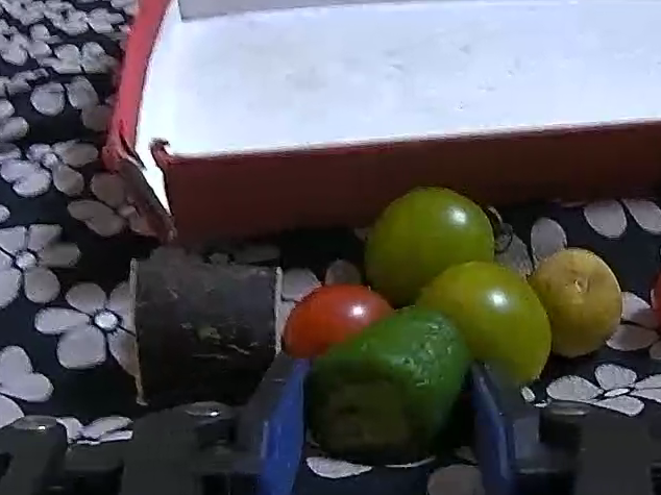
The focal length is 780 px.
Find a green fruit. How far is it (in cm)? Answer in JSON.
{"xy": [425, 231], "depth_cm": 20.0}
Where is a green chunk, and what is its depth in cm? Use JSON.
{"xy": [385, 392], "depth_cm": 14.4}
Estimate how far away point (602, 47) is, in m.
0.356
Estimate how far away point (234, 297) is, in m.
0.173
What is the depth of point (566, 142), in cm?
22.1
